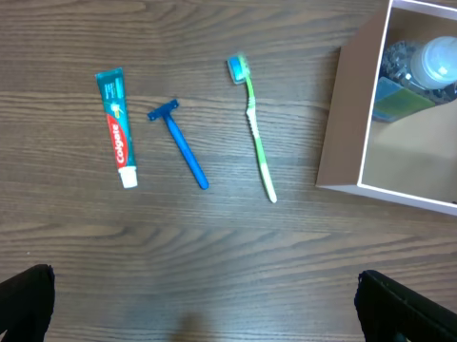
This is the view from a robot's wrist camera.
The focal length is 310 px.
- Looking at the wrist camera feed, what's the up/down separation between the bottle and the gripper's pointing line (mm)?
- Up: 38 mm
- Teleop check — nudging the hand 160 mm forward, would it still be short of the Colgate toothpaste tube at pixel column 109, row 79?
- Yep
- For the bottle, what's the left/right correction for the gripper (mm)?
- Right: 178 mm
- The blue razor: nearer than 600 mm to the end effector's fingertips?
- Yep
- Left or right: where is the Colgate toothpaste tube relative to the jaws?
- Left
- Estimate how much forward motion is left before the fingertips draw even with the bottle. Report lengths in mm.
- About 194 mm
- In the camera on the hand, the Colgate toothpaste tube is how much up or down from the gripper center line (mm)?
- Up: 8 mm
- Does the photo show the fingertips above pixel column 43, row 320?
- Yep
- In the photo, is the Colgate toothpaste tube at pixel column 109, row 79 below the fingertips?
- Nope
